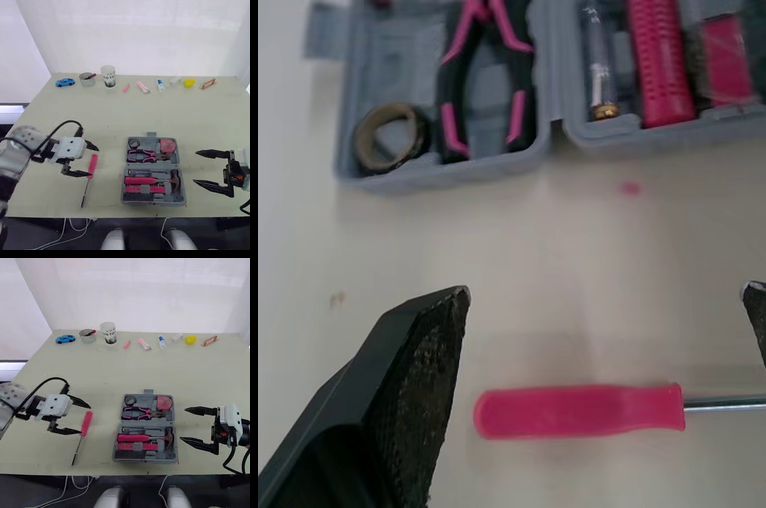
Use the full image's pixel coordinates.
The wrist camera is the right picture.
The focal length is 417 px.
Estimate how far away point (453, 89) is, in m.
0.206
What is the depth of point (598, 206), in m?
0.193
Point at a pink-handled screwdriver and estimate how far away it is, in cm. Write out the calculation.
Position in the image: (578, 412)
Endpoints: (624, 387), (626, 431)
Span in the image = sqrt((626 - 624)^2 + (431 - 387)^2) = 44 px
True span: about 1.6 cm
Distance from the camera = focal length * true span / span in the image = 417 * 1.6 / 44 = 15.2 cm
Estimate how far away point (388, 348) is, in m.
0.067
